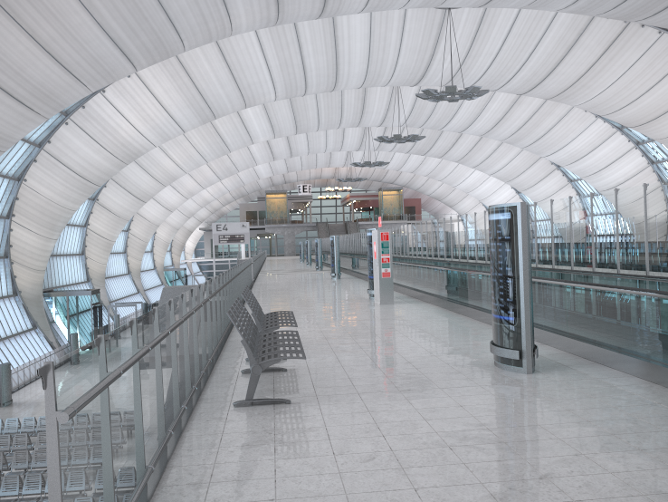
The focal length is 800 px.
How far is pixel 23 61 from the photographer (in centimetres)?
2856

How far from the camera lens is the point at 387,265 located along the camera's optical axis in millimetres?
19452

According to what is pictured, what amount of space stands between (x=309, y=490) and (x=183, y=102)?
145 feet

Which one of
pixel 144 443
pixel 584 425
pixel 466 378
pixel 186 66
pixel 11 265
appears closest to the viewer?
pixel 144 443

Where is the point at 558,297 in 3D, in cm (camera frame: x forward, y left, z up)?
(1069, -304, -63)

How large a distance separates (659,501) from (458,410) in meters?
2.70

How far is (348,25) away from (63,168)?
18026mm

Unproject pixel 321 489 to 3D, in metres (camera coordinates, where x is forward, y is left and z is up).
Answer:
(4.93, 0.07, -1.45)

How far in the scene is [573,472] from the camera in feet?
16.4

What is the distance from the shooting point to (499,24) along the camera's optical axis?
4506 centimetres

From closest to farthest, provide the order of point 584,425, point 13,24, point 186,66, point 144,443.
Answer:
point 144,443
point 584,425
point 13,24
point 186,66

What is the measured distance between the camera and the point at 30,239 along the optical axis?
1888 inches

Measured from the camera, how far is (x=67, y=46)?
2895 centimetres

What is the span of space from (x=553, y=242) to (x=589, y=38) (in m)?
34.7

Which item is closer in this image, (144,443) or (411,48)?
(144,443)

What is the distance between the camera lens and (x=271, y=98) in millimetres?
51221

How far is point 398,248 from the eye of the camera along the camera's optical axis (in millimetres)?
34013

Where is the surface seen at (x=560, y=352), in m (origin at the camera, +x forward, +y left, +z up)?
(10.21, -2.93, -1.30)

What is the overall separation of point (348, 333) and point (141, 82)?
34152mm

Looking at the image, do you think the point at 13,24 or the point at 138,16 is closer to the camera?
the point at 13,24

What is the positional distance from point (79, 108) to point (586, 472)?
42.7m

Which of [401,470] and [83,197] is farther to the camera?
[83,197]

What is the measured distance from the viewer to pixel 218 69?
45.5m
